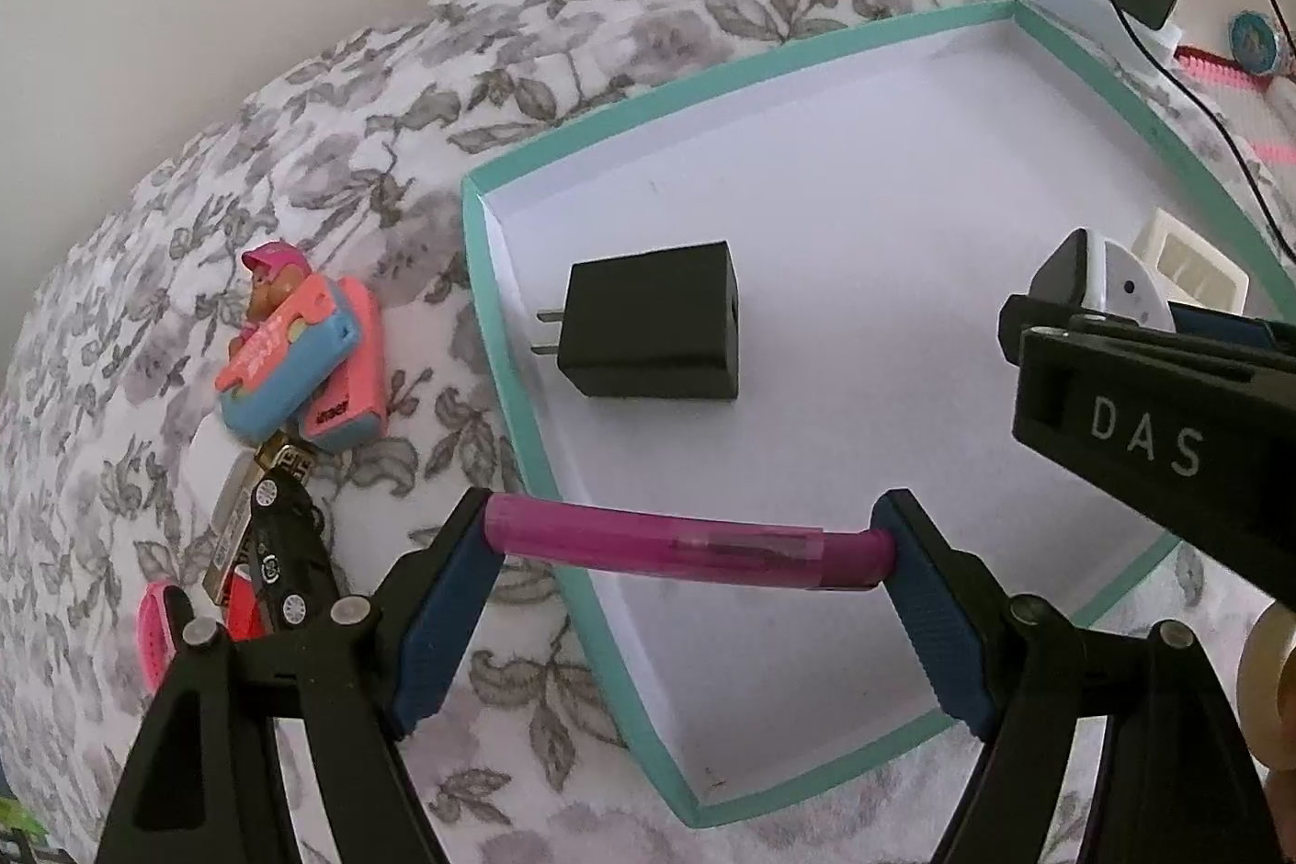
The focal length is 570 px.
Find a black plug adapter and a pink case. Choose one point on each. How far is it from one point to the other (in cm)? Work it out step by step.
Black plug adapter: at (648, 324), depth ≈ 16.2 cm
Pink case: at (346, 411), depth ≈ 17.8 cm
Gap in the image plane ≈ 11.5 cm
Depth gap = 17.8 - 16.2 = 1.6 cm
Distance = √(gap in the image plane² + depth gap²) = √(11.5² + 1.6²) = 11.6 cm
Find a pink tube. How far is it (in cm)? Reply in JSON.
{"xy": [576, 535], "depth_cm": 10.1}
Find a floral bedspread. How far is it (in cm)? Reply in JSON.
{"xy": [346, 157], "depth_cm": 27.7}
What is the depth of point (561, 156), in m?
0.215
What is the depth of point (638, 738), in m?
0.114
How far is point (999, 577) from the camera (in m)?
0.139
